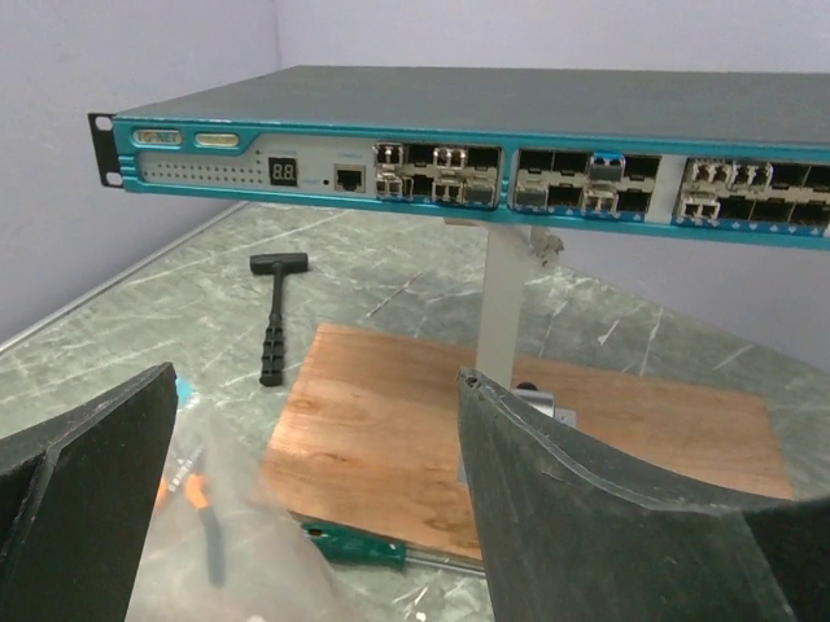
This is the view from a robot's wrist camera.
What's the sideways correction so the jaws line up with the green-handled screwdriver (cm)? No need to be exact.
right by 2 cm
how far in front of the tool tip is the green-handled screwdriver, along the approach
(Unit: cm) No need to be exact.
6 cm
